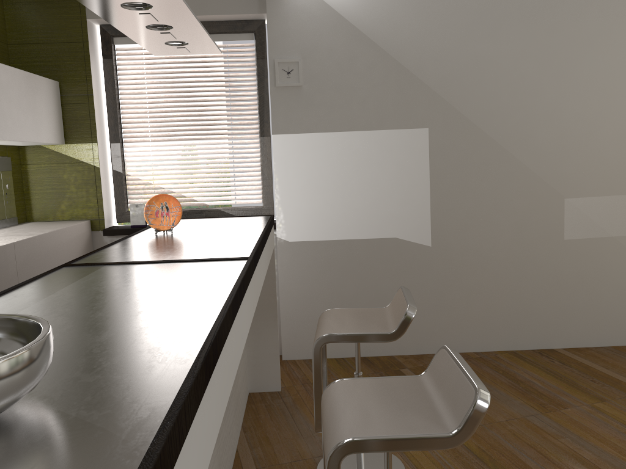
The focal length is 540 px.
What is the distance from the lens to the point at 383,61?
12.2ft

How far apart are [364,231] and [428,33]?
4.70ft

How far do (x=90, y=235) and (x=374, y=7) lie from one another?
2.56m

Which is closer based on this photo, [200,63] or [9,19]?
[9,19]

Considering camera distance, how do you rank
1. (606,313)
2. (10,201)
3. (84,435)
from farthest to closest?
(606,313) → (10,201) → (84,435)

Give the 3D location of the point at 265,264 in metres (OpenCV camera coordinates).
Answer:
(-0.22, 0.14, 2.49)

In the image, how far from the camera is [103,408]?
759 mm

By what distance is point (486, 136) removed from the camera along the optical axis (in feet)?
12.5

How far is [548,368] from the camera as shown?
3.67 metres

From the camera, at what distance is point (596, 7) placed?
3708 millimetres

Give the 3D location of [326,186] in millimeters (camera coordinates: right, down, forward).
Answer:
(93, -339, 3834)

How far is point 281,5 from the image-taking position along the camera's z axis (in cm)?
366

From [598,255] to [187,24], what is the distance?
3322mm

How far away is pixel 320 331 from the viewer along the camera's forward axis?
7.70ft

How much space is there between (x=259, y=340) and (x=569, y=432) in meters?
1.82

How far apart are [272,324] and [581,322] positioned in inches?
91.3

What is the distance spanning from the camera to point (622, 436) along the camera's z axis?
278 centimetres

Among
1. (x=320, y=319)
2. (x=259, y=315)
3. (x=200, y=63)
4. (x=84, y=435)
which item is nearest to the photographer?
(x=84, y=435)

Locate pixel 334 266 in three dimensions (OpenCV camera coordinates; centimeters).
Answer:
(16, 23, 391)

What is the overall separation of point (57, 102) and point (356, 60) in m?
2.08

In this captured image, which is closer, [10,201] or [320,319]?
[320,319]

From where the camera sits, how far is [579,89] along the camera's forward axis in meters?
3.78
